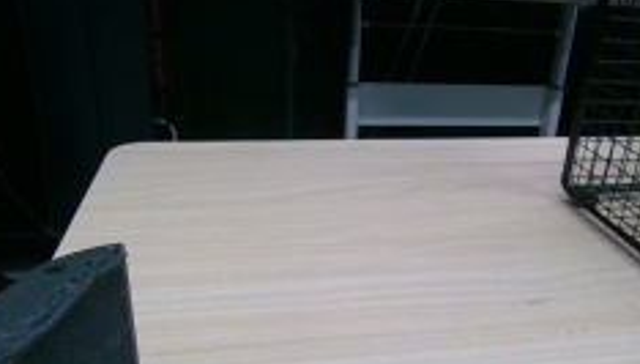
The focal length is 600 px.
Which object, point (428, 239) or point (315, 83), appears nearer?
point (428, 239)

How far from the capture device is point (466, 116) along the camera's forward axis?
2.019 meters

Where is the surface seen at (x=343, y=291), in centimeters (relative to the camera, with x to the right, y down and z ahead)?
(1.2, 5.3, 28.3)

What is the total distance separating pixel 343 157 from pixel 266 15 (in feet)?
5.004

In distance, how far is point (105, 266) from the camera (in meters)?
0.079

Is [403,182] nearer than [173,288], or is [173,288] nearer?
[173,288]

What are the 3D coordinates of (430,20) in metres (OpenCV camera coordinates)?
(0.399, -0.575, 2.141)

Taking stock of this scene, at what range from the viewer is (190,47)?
192.5cm

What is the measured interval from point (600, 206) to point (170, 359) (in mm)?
285

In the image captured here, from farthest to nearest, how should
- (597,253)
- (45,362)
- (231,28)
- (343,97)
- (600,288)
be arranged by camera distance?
(343,97) → (231,28) → (597,253) → (600,288) → (45,362)

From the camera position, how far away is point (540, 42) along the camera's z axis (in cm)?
222.9

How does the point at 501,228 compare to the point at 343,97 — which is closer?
the point at 501,228

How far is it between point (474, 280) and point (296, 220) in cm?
11.4

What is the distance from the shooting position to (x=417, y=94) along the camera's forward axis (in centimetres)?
198.9

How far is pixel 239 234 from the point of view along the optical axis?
1.108 ft

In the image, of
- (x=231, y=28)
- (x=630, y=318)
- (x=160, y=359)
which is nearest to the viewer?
(x=160, y=359)

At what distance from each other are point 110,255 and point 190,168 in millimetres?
356

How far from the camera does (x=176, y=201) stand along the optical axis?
1.245 ft

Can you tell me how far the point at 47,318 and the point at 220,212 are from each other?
0.300 m

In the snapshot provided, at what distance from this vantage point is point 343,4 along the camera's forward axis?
203.4cm

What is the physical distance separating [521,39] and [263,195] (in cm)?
206.1

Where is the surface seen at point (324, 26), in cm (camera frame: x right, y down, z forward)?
(1.9, -52.4, 205.5)

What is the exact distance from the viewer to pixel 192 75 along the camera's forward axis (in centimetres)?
195.2
